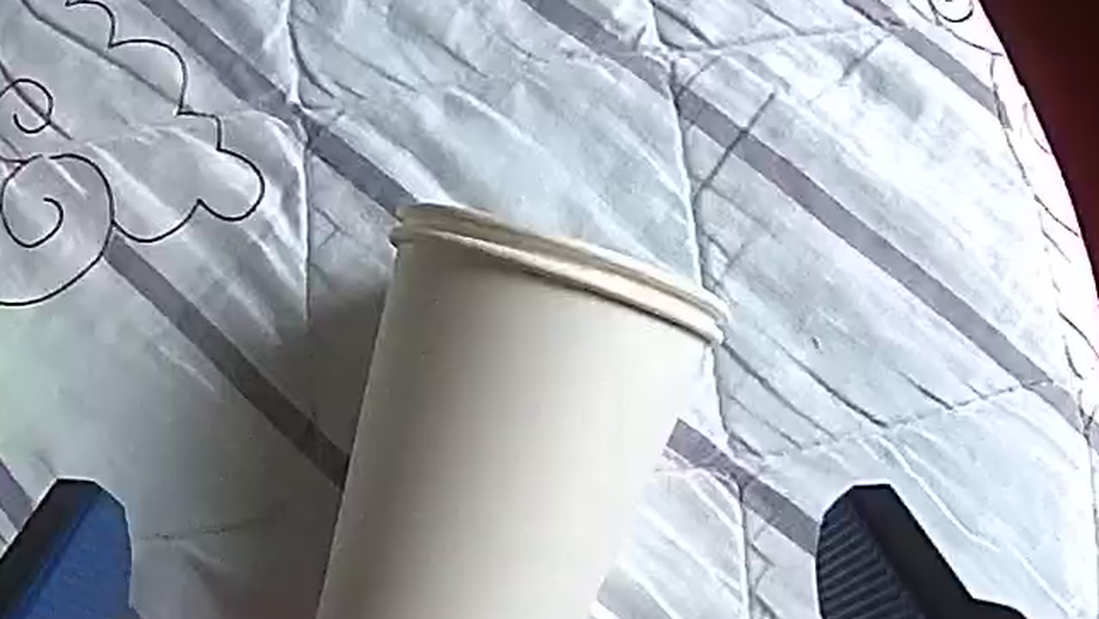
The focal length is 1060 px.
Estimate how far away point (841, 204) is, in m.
0.259
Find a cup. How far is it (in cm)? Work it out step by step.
Pixel: (530, 385)
Edges: (359, 427), (636, 509)
Span in pixels = √((636 − 359)² + (509 − 427)²) = 289 px
Real span ≈ 5.7 cm
Depth = focal length × real span / span in pixels = 1060 × 5.7 / 289 = 20.9 cm
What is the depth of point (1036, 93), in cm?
56.2
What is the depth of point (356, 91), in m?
0.278
